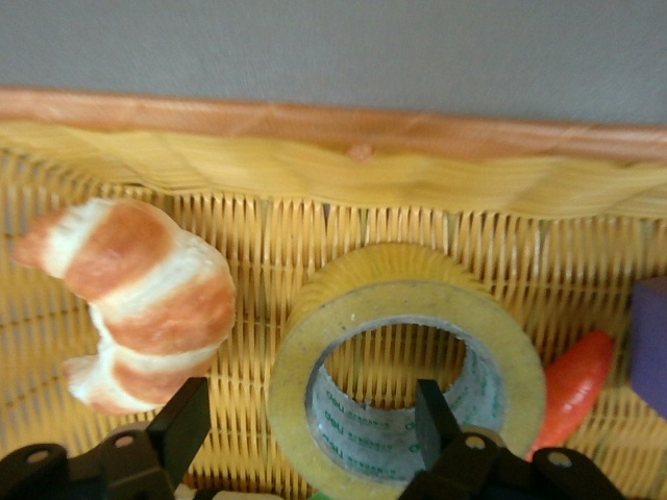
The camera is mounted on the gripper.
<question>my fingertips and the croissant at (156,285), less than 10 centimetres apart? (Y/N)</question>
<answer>Y</answer>
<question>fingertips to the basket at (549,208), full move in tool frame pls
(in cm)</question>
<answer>10.2 centimetres right, 8.1 centimetres up, 1.5 centimetres forward</answer>
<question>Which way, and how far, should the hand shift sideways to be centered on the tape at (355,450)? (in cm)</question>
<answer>1.9 centimetres right</answer>
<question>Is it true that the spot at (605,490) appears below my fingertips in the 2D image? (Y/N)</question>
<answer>Y</answer>
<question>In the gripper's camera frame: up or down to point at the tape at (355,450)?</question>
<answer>Down</answer>
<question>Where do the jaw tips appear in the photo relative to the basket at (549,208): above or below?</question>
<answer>Below</answer>
